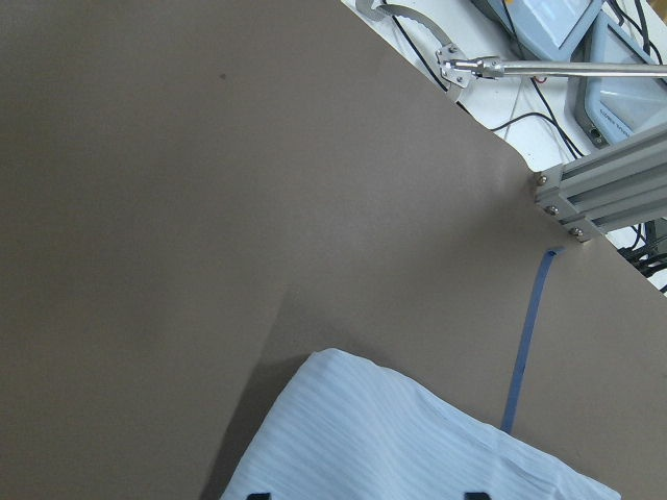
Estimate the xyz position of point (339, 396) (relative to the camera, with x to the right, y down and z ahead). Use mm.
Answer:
(3, 75, 253)

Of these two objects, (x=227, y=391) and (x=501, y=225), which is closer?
(x=227, y=391)

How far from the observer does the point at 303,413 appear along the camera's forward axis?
24.4 cm

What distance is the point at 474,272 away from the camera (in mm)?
349

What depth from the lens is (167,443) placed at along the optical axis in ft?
0.729

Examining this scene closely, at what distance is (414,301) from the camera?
316 millimetres

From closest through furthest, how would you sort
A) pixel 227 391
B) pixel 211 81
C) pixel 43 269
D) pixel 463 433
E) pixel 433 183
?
pixel 43 269, pixel 227 391, pixel 211 81, pixel 463 433, pixel 433 183

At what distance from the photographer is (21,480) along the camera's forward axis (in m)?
0.191

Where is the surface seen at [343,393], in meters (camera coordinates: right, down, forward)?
(0.005, 0.074, 0.255)

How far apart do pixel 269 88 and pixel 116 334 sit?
169 millimetres

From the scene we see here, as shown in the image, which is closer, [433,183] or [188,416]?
[188,416]

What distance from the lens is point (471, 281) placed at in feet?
1.131

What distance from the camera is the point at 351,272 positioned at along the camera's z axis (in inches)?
11.66

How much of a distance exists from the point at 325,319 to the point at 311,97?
5.63 inches

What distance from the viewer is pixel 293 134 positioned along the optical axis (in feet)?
0.981

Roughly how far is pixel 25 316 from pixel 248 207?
0.388 ft

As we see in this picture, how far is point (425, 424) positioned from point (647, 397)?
25.9 cm

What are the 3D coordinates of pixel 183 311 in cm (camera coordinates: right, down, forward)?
(-7.4, 2.9, 24.0)

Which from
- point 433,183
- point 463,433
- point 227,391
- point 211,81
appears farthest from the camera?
point 433,183

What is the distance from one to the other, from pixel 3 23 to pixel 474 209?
30.6cm

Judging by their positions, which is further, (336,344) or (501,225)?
(501,225)

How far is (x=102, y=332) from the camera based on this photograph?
8.64 inches

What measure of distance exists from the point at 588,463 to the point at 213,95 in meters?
0.369
